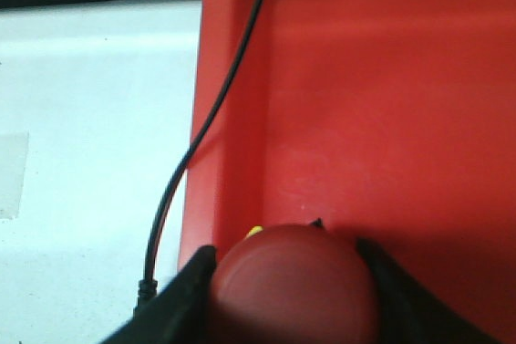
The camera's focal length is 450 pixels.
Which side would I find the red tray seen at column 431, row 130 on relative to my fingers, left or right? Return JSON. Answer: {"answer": "right"}
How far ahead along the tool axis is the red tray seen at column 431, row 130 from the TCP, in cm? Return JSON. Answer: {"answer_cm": 7.6}
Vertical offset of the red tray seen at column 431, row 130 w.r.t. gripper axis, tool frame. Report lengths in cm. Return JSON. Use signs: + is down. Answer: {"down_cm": -1.7}
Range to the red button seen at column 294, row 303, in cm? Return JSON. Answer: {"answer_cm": 9.2}
